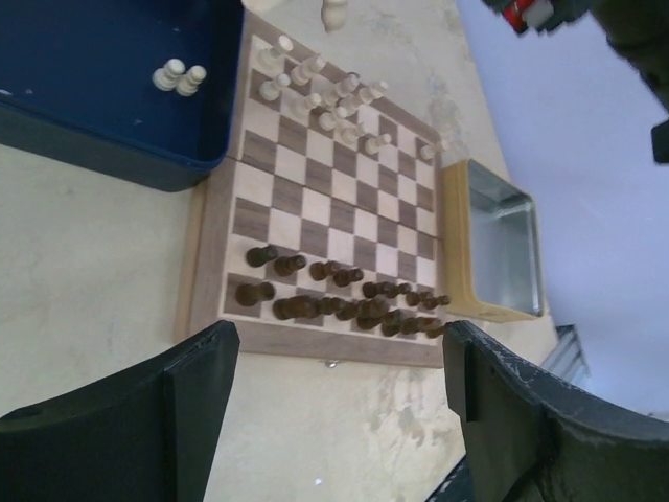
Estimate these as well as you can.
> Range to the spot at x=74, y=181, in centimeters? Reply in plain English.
It's roughly 30.2 centimetres from the lens.
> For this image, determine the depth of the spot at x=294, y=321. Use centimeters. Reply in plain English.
Roughly 36.2 centimetres.
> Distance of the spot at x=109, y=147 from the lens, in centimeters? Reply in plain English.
It's roughly 27.7 centimetres from the lens.
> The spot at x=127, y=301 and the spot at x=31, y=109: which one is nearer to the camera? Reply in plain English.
The spot at x=31, y=109 sits closer.
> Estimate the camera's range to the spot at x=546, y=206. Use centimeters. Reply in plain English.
74.5 centimetres.
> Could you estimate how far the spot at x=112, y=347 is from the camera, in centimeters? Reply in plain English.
29.7 centimetres.
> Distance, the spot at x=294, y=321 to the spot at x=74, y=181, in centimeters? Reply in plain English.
Just about 17.9 centimetres.
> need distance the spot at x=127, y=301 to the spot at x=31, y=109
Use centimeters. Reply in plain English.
Just about 12.6 centimetres.
